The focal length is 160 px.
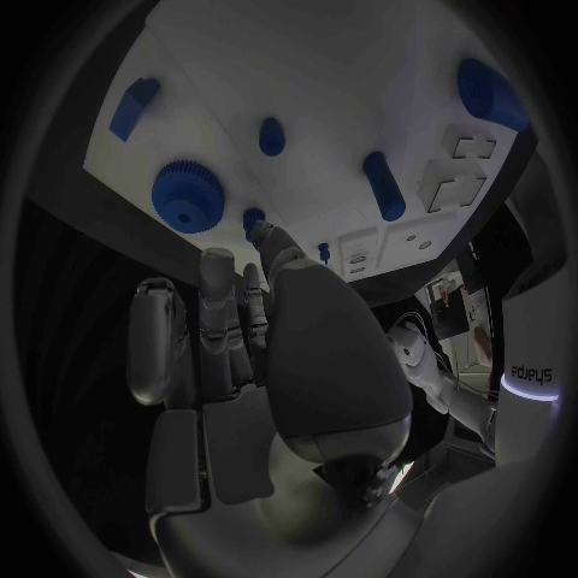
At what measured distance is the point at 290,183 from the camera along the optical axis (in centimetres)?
11.1

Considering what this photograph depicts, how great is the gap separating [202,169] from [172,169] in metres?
0.022

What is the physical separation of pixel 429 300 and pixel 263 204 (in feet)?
5.884

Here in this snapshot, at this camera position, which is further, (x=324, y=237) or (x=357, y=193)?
(x=324, y=237)

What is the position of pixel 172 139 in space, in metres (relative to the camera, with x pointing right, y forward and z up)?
(-0.075, 0.075, 0.080)

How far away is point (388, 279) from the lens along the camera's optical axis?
0.362 meters

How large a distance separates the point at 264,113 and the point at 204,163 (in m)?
0.057

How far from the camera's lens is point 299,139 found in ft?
0.264

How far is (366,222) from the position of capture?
17.2 cm

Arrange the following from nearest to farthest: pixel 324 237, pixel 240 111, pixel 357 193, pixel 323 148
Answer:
pixel 240 111 < pixel 323 148 < pixel 357 193 < pixel 324 237

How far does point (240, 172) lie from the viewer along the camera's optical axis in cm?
11.0

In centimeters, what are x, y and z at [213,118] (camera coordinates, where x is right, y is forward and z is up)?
(-4.4, 7.3, 8.4)

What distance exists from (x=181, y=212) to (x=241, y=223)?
0.211 ft

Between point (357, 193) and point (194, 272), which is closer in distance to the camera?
point (357, 193)

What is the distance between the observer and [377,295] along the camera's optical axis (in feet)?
1.605

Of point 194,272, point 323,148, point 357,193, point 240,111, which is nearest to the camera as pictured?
point 240,111

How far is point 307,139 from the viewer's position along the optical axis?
0.080 meters

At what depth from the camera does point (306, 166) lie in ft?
0.322

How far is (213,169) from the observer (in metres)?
0.103

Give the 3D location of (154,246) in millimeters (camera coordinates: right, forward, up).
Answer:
(-171, 169, 45)

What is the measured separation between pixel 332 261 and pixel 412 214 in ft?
0.427

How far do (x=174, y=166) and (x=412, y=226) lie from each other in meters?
0.259

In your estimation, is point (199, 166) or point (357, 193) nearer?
point (199, 166)
